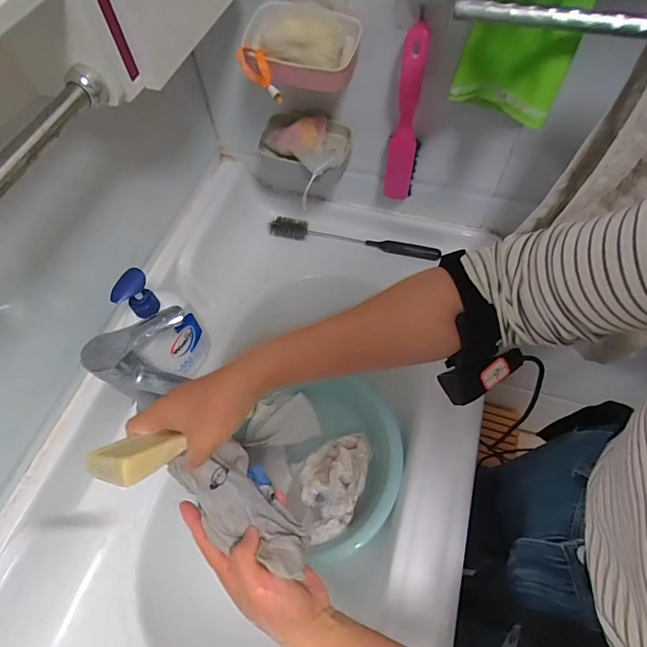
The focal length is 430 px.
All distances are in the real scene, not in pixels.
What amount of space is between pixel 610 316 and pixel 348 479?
0.426 meters

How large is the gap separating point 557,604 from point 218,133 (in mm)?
730

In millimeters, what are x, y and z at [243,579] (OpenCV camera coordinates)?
(-60, 194, 324)

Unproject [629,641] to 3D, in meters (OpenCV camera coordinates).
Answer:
(0.189, 0.197, 0.265)

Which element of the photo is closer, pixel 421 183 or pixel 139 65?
pixel 139 65

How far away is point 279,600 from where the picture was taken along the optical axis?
316 mm

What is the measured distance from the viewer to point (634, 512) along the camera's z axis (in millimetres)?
249

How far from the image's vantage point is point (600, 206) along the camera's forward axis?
475mm

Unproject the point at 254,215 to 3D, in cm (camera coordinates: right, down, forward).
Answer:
(-11.8, -18.6, 73.5)

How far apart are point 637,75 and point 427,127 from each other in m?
0.254

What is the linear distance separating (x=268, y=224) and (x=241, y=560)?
1.753 feet

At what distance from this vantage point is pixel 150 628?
0.465 m

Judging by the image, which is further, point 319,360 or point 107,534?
point 107,534

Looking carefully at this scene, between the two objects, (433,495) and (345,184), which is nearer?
(433,495)

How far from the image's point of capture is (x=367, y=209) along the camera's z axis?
725 millimetres

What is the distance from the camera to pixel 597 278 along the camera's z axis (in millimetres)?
276

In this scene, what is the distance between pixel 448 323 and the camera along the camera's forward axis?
1.111 feet

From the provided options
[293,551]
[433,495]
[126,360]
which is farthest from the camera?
[433,495]

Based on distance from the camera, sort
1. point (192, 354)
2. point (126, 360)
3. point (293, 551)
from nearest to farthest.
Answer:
point (293, 551) → point (126, 360) → point (192, 354)

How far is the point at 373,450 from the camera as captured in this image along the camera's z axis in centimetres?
62.3

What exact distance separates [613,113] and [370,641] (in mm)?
512

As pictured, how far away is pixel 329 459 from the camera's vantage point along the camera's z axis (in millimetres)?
629

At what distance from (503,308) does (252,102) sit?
0.496 metres
